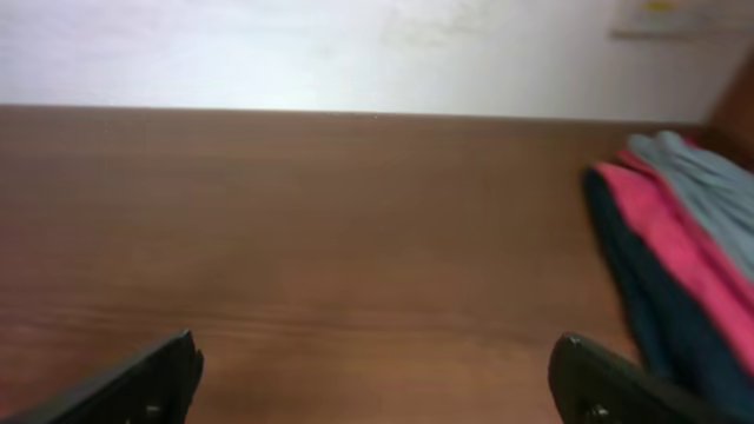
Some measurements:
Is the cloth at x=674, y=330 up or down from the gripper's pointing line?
down
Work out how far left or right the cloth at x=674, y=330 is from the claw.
right: 24 cm
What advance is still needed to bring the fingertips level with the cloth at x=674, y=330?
16 cm
